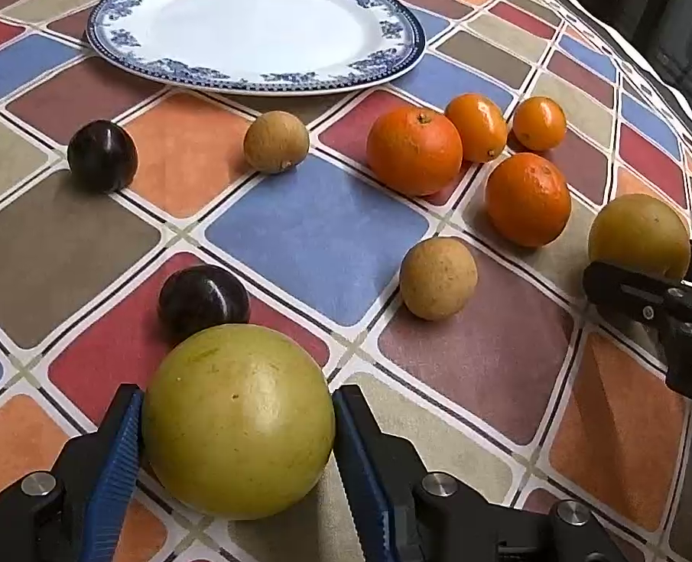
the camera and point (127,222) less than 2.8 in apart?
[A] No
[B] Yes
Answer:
A
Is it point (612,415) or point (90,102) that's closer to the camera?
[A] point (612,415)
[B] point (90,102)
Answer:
A
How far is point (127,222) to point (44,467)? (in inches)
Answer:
4 in
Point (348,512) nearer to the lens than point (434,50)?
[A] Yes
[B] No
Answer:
A
